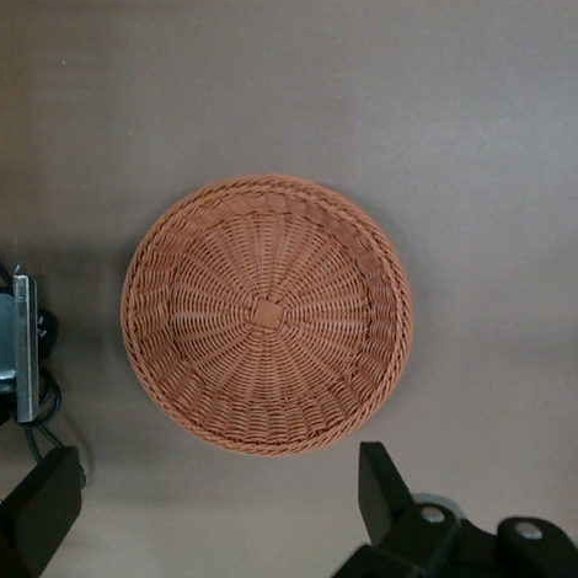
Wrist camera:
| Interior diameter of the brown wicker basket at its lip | 0.274 metres |
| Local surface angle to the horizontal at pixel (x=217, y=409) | 50° |
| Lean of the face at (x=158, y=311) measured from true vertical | 36° |
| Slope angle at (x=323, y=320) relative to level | 5° |
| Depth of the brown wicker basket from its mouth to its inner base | 0.046 metres |
